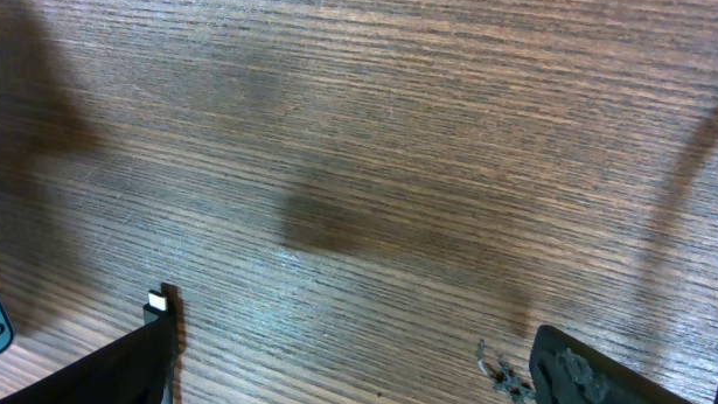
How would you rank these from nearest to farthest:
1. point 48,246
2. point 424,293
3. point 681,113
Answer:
point 681,113 → point 424,293 → point 48,246

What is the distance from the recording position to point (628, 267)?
0.296ft

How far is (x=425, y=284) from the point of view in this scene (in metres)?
0.107

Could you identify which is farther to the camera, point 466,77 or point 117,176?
point 117,176

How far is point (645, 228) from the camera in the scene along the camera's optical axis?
87 millimetres

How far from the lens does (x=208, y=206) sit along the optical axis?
0.121 m

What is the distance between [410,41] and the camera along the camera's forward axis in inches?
3.54

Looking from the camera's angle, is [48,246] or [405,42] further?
[48,246]

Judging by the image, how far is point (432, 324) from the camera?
11.0cm

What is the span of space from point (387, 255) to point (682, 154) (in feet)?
0.233

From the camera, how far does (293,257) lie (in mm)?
117

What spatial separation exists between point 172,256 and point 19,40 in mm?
88

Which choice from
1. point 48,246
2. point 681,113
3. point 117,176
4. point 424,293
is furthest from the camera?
point 48,246

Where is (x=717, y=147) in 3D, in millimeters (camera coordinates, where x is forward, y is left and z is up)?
(79, -74, 11)

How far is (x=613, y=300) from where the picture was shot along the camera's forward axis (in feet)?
0.306

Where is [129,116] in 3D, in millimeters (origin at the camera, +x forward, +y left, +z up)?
(120, 74, 28)

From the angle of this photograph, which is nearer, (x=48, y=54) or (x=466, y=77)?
(x=466, y=77)

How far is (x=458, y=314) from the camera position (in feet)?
0.349

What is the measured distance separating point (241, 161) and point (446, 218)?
6.2 centimetres

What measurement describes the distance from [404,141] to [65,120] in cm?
11.9

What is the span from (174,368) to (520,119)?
154 mm

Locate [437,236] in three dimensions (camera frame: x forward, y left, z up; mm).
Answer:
(102, -21, -9)
